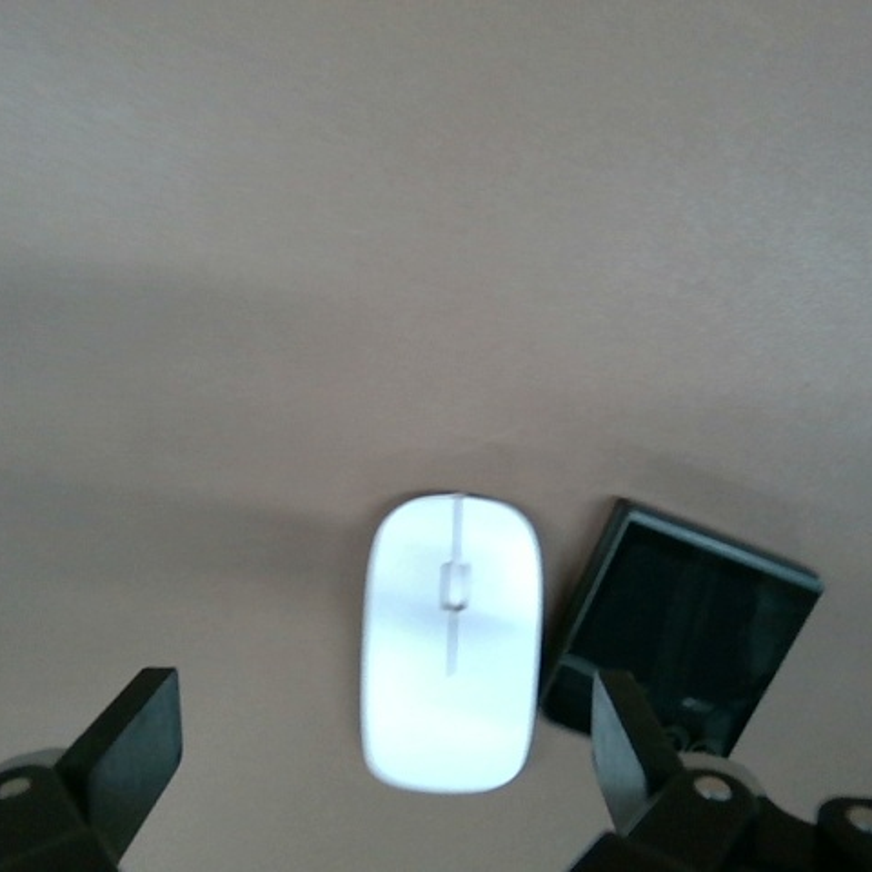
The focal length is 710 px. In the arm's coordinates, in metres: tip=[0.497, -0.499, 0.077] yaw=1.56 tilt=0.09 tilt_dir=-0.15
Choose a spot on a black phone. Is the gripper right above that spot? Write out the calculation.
Black phone: pixel (685, 607)
Spot straight below the gripper: (401, 603)
Error right in the image ≈ 0.095 m
Error up in the image ≈ -0.007 m
Image right, in the arm's axes = (cos(yaw), sin(yaw)) = (cos(1.56), sin(1.56)) = (0.011, 1.000)
Image up, in the arm's axes = (-sin(yaw), cos(yaw)) = (-1.000, 0.011)
Move = error right × image right + error up × image up = 0.095 × (0.011, 1.000) + (-0.007) × (-1.000, 0.011) = (0.008, 0.095) m
New position = tip + move = (0.497, -0.499) + (0.008, 0.095) = (0.505, -0.404) m
Distance to move = √(0.008² + 0.095²) = 0.095 m
Lined up (within 0.02 m)? 0.095 ≥ 0.02, so no
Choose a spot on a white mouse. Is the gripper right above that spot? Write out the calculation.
White mouse: pixel (455, 562)
Spot straight below the gripper: (401, 603)
Error right in the image ≈ 0.017 m
Error up in the image ≈ 0.014 m
Image right, in the arm's axes = (cos(yaw), sin(yaw)) = (cos(1.56), sin(1.56)) = (0.011, 1.000)
Image up, in the arm's axes = (-sin(yaw), cos(yaw)) = (-1.000, 0.011)
Move = error right × image right + error up × image up = 0.017 × (0.011, 1.000) + 0.014 × (-1.000, 0.011) = (-0.014, 0.017) m
New position = tip + move = (0.497, -0.499) + (-0.014, 0.017) = (0.483, -0.482) m
Distance to move = √((-0.014)² + 0.017²) = 0.022 m
Lined up (within 0.02 m)? 0.022 ≥ 0.02, so no
